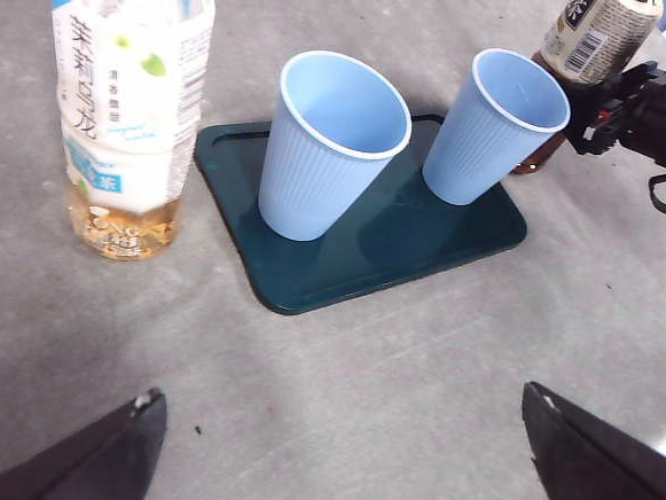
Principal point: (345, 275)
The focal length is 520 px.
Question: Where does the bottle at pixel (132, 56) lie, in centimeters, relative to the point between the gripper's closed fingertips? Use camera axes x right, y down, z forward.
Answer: (-8.4, -11.5, 8.0)

